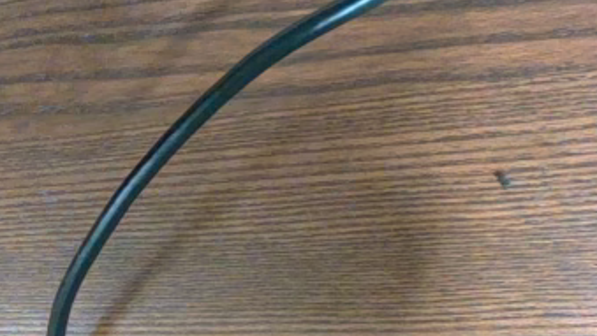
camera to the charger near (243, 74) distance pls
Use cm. 15.5 centimeters.
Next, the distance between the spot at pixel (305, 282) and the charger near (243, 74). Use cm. 5.9 centimeters.
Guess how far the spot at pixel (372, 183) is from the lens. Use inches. 6.0 inches.
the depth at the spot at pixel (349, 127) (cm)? 15.5 centimeters.
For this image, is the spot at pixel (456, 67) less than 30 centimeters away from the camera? Yes.
